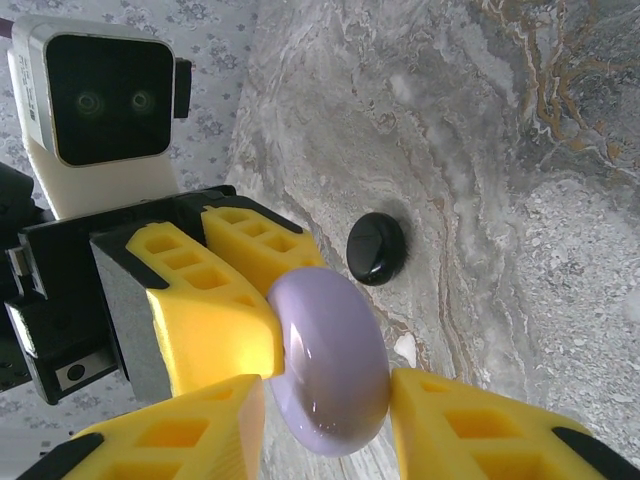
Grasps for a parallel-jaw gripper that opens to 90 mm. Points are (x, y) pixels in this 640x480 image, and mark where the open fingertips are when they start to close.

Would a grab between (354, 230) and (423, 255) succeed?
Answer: Yes

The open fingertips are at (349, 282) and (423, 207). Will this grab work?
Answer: Yes

